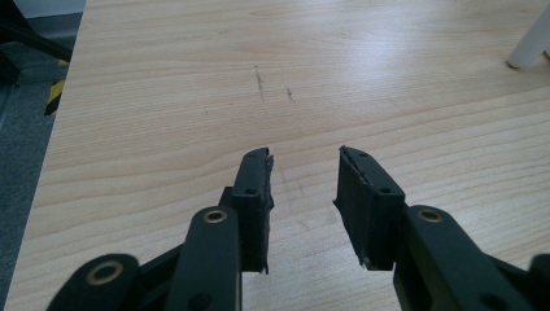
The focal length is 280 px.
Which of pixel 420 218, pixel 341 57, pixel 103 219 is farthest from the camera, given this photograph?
pixel 341 57

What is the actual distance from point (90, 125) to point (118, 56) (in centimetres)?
7.6

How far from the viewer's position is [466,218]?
0.160 m

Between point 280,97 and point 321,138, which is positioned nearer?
point 321,138

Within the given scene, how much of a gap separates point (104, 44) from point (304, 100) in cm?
18.5

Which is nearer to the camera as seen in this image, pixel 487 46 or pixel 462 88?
pixel 462 88

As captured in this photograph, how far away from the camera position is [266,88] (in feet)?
0.714

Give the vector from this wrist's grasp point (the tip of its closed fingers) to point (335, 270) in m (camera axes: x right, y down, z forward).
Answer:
(0.021, 0.051, 0.030)

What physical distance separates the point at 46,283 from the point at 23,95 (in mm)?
1331

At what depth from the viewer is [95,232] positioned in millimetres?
154

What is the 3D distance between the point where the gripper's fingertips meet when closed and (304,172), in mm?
63

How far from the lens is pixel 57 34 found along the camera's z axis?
118.6cm

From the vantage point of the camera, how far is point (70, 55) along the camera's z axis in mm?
1022

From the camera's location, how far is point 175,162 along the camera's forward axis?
0.180m

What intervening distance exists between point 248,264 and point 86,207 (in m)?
0.128

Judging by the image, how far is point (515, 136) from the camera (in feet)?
0.636

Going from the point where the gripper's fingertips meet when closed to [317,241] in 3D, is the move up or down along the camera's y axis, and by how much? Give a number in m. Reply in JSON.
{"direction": "down", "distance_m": 0.039}

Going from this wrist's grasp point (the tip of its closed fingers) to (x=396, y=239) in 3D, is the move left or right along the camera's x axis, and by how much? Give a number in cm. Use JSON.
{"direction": "right", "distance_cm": 2.4}

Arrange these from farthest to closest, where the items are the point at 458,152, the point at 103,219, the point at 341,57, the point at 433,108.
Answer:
the point at 341,57 > the point at 433,108 > the point at 458,152 > the point at 103,219

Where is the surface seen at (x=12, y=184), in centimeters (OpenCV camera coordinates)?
(-82.7, 9.1, 87.9)

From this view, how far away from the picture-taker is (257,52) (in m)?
0.242

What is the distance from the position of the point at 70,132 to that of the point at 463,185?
10.23 inches

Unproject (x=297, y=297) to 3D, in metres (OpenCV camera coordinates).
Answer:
(0.011, 0.069, 0.136)

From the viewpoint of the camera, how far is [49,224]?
15.6cm

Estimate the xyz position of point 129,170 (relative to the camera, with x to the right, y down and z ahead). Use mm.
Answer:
(-92, 9, 176)

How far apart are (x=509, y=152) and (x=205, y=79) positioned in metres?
0.222

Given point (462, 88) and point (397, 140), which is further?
point (462, 88)
